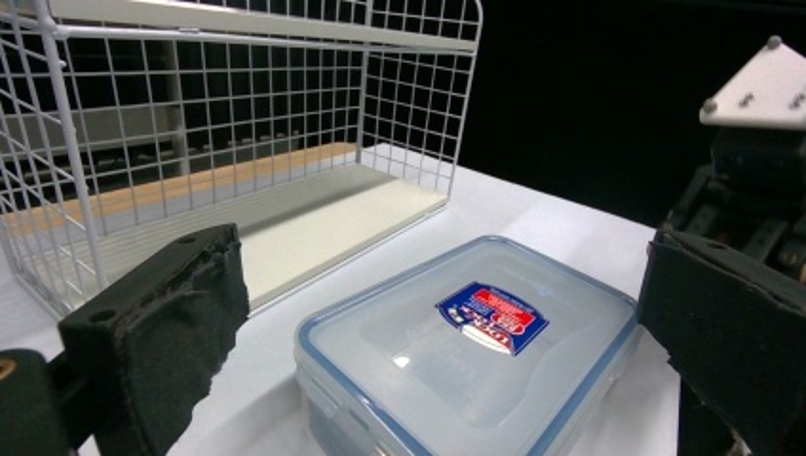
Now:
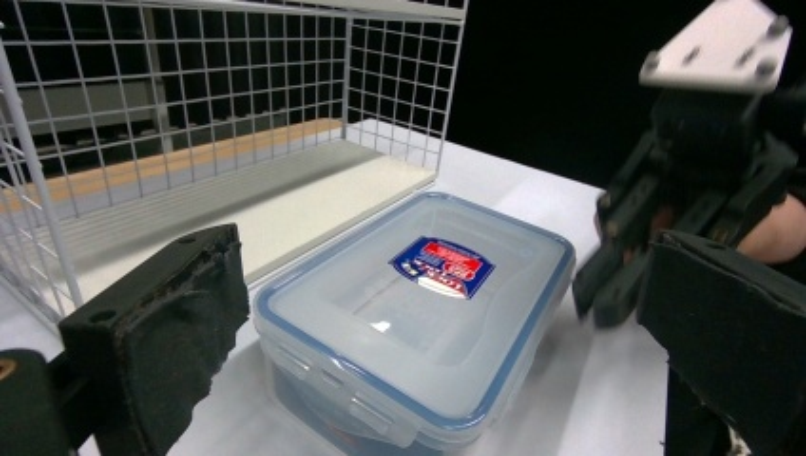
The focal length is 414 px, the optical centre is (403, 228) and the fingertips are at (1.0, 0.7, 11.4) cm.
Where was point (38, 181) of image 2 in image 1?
[83, 198]
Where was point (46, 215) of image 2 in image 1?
[87, 230]
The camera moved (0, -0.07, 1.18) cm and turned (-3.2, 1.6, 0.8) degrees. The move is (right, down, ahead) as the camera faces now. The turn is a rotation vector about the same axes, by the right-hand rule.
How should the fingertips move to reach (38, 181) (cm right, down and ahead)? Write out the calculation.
In image 1: (83, 198)
Lens distortion: small
Corrected for the turn = (83, 198) rotated by (3.2, -1.6, -0.8) degrees = (62, 178)
Shift in x = 62 - 38 = 24 px
Pixels from centre = 62 - 403 = -341 px
Depth = (focal length × move right - pixels from centre × move ahead) / shift = (414 × 0 - (-341) × 1.18) / 24 = (0 - (-402.38)) / 24 = 402.38 / 24 = 16.8 cm
Right of the camera ≈ -15.0 cm
Down from the camera ≈ -1.9 cm
Offset = (right, down, depth) - fingertips = (-15.0, -1.9, 16.8) - (1.0, 0.7, 11.4) = (-16.0, -2.6, 5.4) cm
Between the fingers? no
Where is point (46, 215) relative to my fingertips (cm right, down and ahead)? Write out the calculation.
In image 1: (87, 230)
Lens distortion: small
Corrected for the turn = (87, 230) rotated by (3.2, -1.6, -0.8) degrees = (68, 211)
Shift in x = 68 - 46 = 22 px
Pixels from centre = 68 - 403 = -335 px
Depth = (focal length × move right - pixels from centre × move ahead) / shift = (414 × 0 - (-335) × 1.18) / 22 = (0 - (-395.3)) / 22 = 395.3 / 22 = 18.0 cm
Right of the camera ≈ -15.7 cm
Down from the camera ≈ -0.6 cm
Offset = (right, down, depth) - fingertips = (-15.7, -0.6, 18.0) - (1.0, 0.7, 11.4) = (-16.7, -1.3, 6.6) cm
Between the fingers? no
